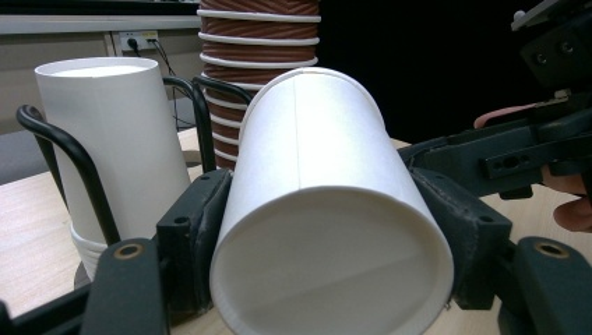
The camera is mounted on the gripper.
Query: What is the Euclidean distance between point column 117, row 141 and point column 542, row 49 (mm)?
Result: approximately 240 millimetres
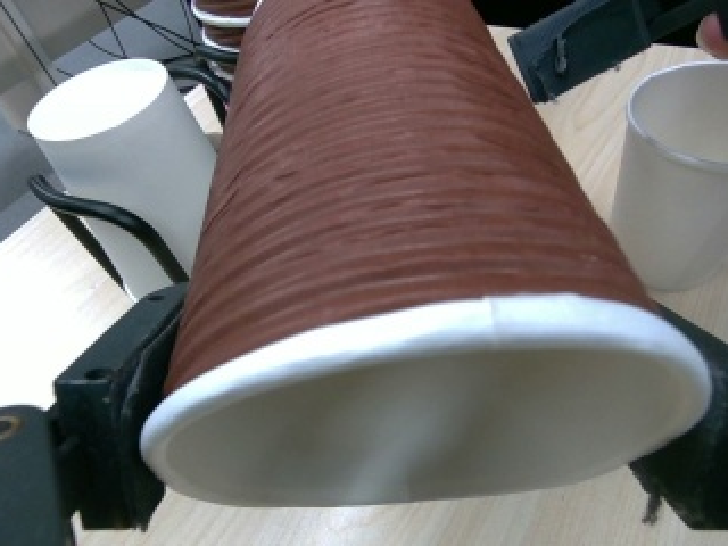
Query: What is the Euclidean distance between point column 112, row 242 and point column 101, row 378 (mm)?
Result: approximately 146 millimetres
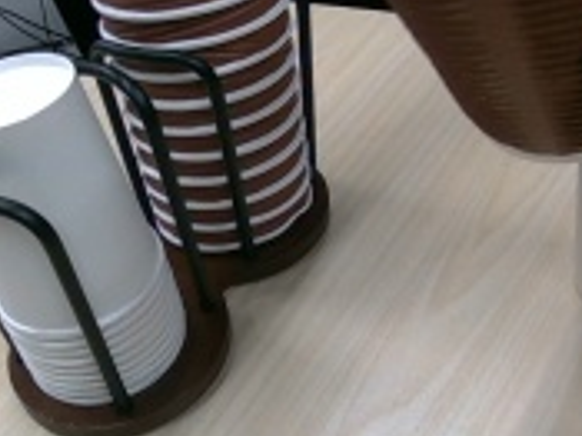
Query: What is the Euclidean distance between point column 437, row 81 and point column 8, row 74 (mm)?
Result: approximately 309 millimetres
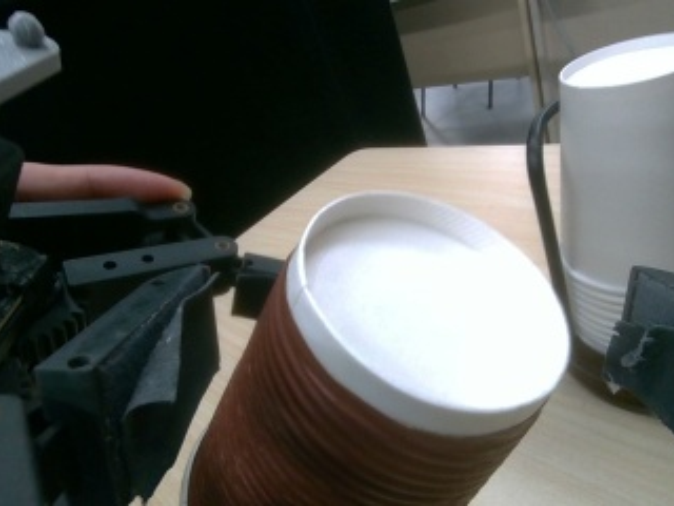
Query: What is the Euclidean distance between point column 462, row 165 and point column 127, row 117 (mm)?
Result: approximately 1075 millimetres
